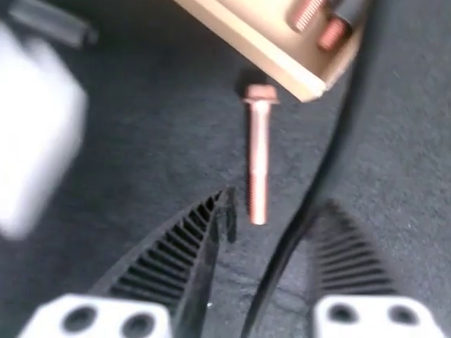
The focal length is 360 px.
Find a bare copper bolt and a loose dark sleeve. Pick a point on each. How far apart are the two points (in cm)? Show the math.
Bare copper bolt: pixel (257, 155), depth ≈ 19.1 cm
Loose dark sleeve: pixel (52, 21), depth ≈ 19.2 cm
Gap across the image ≈ 13.1 cm
Depth gap = 19.2 − 19.1 = 0.1 cm
Straight-line distance = √(gap across the image² + depth gap²) = √(13.1² + 0.1²) = 13.1 cm
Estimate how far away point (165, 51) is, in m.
0.20
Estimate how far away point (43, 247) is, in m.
0.20
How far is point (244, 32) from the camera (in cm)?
17.2
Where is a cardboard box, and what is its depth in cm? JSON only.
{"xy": [250, 32], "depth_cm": 17.2}
